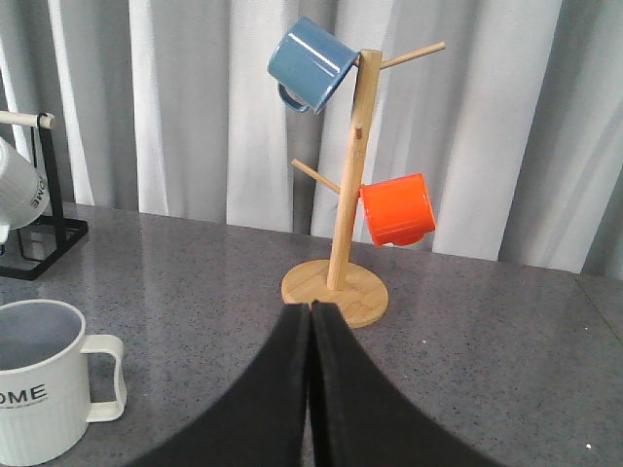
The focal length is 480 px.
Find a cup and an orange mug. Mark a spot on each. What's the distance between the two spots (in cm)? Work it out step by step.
Cup: pixel (310, 62), depth ≈ 44.8 cm
Orange mug: pixel (396, 203), depth ≈ 50.1 cm
Offset in the image plane ≈ 15.8 cm
Depth offset = 50.1 - 44.8 = 5.3 cm
Distance = √(offset in the image plane² + depth offset²) = √(15.8² + 5.3²) = 16.7 cm
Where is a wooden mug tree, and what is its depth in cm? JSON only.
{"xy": [334, 279], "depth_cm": 57.4}
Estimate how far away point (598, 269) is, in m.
0.715
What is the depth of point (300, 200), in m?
0.720
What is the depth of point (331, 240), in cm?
71.4
